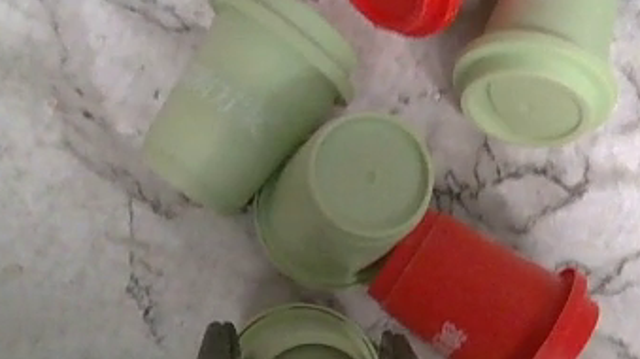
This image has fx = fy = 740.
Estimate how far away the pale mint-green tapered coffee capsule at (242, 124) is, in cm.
14.8
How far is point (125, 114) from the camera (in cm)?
16.8
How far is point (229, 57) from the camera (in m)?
0.143
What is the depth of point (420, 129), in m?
0.182
